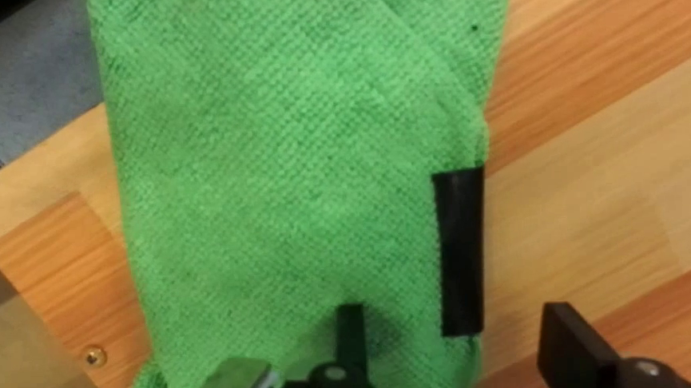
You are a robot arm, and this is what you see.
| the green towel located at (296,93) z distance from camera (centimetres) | 15 |
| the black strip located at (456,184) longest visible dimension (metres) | 0.05 |
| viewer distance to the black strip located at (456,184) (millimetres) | 161 |
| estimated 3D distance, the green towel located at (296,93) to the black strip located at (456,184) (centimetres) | 5 |
